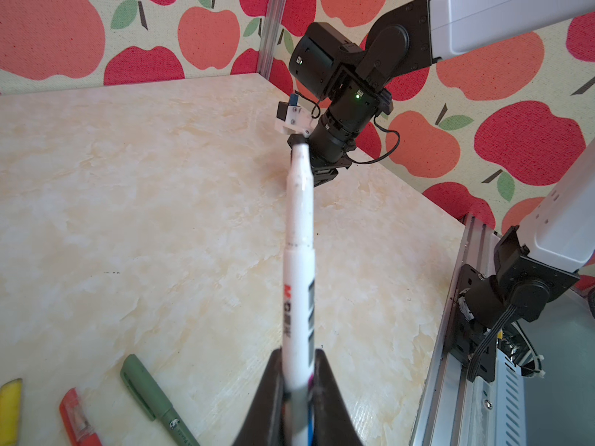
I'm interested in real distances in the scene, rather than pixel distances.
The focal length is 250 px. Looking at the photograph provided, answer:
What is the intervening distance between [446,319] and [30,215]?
22.50 inches

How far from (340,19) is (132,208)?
64.8cm

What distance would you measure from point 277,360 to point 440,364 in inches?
13.91

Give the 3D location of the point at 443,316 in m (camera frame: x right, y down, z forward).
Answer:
(0.229, 0.137, 0.396)

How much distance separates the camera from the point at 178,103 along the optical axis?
522mm

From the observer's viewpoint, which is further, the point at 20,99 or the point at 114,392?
the point at 20,99

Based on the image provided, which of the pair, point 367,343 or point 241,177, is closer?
point 367,343

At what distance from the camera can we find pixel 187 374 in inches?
9.60

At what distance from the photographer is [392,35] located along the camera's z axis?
24.8 cm

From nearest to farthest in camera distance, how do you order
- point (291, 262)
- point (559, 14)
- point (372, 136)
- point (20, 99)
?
point (291, 262) → point (559, 14) → point (20, 99) → point (372, 136)

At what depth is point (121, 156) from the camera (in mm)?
384

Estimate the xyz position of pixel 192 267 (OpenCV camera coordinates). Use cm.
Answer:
(-13.0, 5.2, 31.1)

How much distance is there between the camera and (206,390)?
0.791 feet

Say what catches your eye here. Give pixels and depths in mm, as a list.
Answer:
- white pen (299,251): 75 mm
- dark green pen (154,401): 215 mm
- red pen (78,419): 198 mm

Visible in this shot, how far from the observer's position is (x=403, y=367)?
0.320 meters

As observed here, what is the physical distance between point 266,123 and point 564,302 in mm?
738

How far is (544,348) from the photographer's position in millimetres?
424

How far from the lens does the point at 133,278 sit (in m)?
0.280
